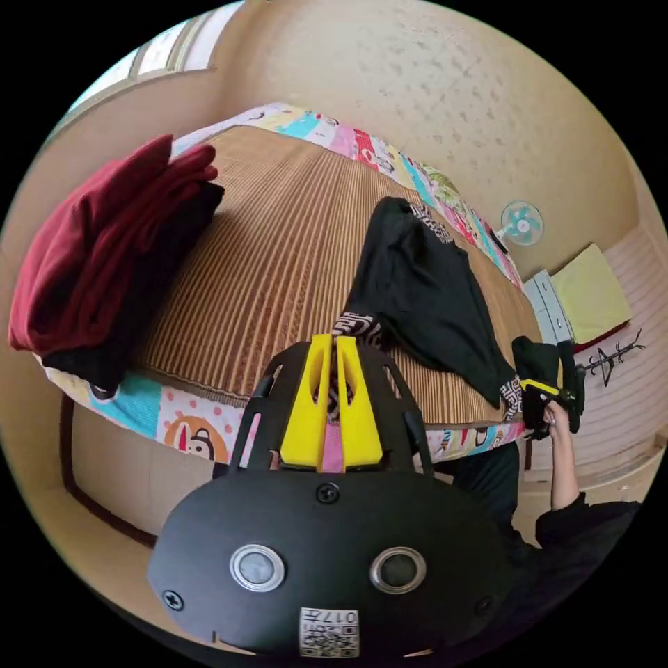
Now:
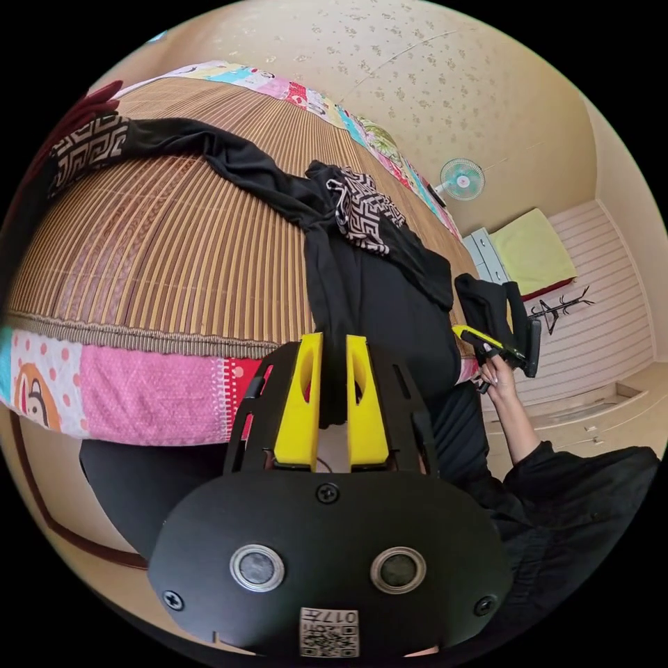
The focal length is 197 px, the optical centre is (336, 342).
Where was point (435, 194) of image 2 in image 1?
[497, 240]
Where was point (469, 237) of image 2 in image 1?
[531, 281]
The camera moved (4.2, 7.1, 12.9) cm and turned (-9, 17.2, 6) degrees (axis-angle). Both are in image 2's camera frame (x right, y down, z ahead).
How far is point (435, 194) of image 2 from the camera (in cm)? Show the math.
In image 1: (497, 240)
Lens distortion: too large to triangulate
Estimated depth: about 125.9 cm
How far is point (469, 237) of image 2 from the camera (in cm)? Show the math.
In image 1: (531, 281)
Lens distortion: too large to triangulate
Estimated depth: about 203.0 cm
